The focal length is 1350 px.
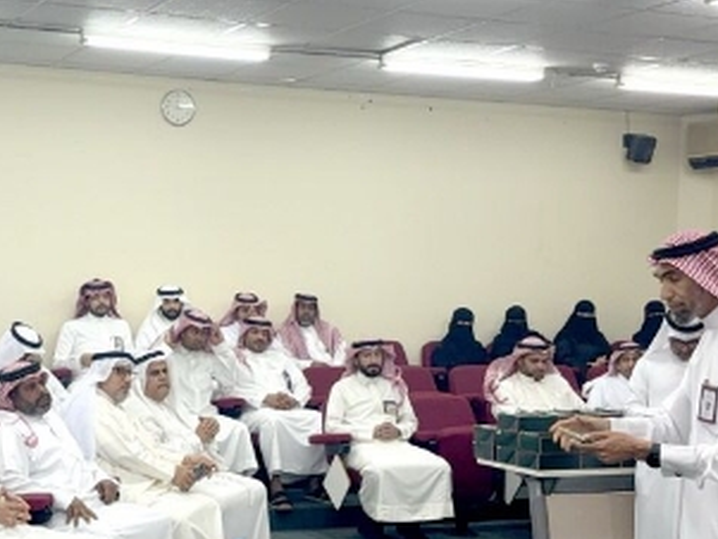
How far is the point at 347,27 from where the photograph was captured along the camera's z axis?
353 inches

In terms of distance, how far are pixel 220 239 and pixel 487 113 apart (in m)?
2.82

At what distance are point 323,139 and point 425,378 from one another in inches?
101

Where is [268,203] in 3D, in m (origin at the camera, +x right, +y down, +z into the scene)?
(-0.78, -0.55, 11.52)

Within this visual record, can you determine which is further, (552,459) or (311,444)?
(311,444)

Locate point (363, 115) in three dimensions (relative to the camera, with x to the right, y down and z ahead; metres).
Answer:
(0.02, -1.33, 11.93)

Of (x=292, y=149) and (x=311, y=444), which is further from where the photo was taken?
(x=292, y=149)

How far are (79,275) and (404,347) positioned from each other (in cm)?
310

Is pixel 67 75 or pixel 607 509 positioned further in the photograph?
pixel 67 75

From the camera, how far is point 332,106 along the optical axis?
1179 centimetres

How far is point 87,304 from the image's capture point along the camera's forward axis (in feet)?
33.9

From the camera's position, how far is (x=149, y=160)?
11.0 metres

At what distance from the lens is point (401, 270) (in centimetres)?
1216

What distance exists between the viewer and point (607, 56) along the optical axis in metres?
9.93

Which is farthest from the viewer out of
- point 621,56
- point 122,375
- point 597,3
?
point 621,56

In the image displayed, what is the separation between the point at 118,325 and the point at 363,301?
2.44 metres

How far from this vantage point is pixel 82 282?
10708mm

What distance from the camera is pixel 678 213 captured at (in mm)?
13362

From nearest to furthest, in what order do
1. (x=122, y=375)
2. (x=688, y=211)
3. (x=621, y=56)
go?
(x=122, y=375) < (x=621, y=56) < (x=688, y=211)

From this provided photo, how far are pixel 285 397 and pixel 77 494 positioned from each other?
3175 millimetres

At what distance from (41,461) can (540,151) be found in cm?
764

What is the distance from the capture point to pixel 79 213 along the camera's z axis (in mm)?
10694

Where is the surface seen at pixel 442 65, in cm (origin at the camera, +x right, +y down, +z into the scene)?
(60, -152, 1038)
